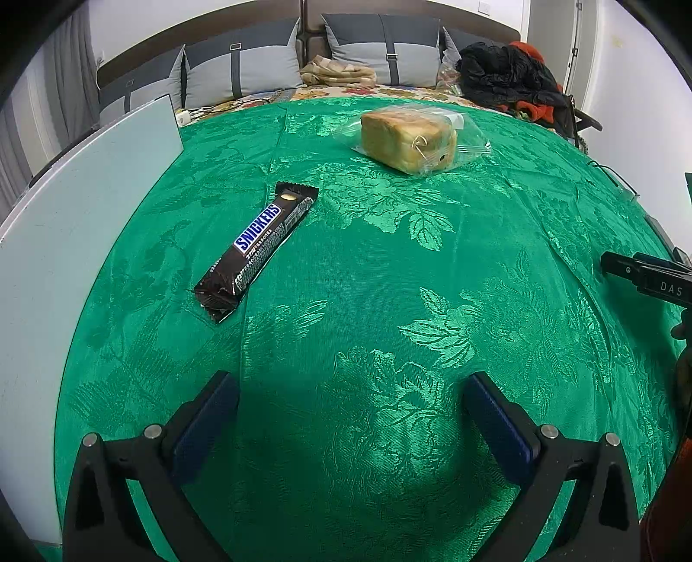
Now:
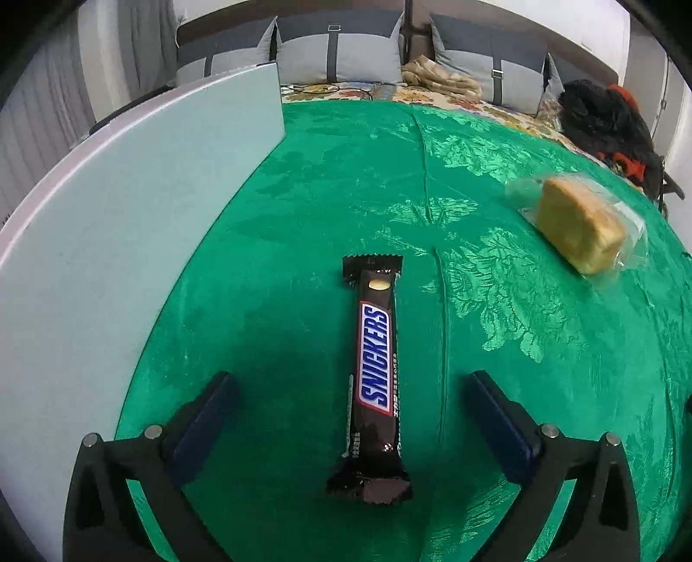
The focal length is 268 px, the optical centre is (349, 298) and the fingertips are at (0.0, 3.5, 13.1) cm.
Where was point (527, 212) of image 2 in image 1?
[359, 147]
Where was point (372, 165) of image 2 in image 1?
[239, 151]
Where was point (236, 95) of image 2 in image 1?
[139, 128]
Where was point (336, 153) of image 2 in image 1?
[217, 151]
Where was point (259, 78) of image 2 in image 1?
[155, 111]
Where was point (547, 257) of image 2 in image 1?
[371, 169]
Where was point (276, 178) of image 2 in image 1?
[173, 178]
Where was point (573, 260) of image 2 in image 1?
[394, 164]
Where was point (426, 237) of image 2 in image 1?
[263, 182]
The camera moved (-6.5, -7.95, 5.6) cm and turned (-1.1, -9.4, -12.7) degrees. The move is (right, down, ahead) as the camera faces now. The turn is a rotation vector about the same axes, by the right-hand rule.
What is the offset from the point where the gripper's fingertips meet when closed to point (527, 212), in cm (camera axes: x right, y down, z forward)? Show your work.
In image 1: (359, 147)
Lens distortion: too large to triangulate
Depth by eye ≈ 18.3 cm
Right of the camera ≈ 15.3 cm
Down from the camera ≈ -7.3 cm
Offset = (right, down, depth) − fingertips = (15.3, -7.3, 18.3) − (0.0, 3.5, 13.1) = (15.3, -10.8, 5.2) cm
Would the fingertips close on that exact spot? no
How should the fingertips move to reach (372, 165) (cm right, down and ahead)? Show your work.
In image 1: (239, 151)
Lens distortion: too large to triangulate
Depth by eye ≈ 22.2 cm
Right of the camera ≈ 2.1 cm
Down from the camera ≈ -12.1 cm
Offset = (right, down, depth) − fingertips = (2.1, -12.1, 22.2) − (0.0, 3.5, 13.1) = (2.1, -15.6, 9.1) cm
Would the fingertips close on that exact spot? no
